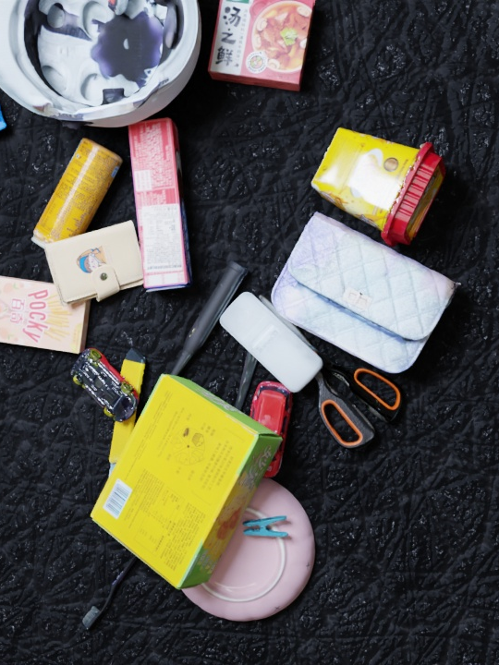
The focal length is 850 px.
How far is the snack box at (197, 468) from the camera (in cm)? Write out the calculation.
Edges: (223, 400), (140, 560)
True size parallel to the image plane: about 21.9 cm
Apparent size = sqrt((223 - 140)^2 + (560 - 400)^2) = 180 px
Distance = focal length * true size / apparent size = 850 * 21.9 / 180 = 103.4 cm
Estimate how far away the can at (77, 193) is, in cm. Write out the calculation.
Edges: (98, 143), (42, 248)
True size parallel to the image plane: about 14.9 cm
Apparent size = sqrt((98 - 42)^2 + (248 - 143)^2) = 119 px
Distance = focal length * true size / apparent size = 850 * 14.9 / 119 = 106.4 cm
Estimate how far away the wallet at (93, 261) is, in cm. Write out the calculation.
Edges: (52, 278), (140, 252)
True size parallel to the image plane: about 11.5 cm
Apparent size = sqrt((140 - 52)^2 + (278 - 252)^2) = 92 px
Distance = focal length * true size / apparent size = 850 * 11.5 / 92 = 106.2 cm
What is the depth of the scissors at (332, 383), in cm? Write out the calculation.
Edges: (259, 298), (401, 392)
True size parallel to the image plane: about 21.1 cm
Apparent size = sqrt((401 - 259)^2 + (392 - 298)^2) = 170 px
Distance = focal length * true size / apparent size = 850 * 21.1 / 170 = 105.5 cm
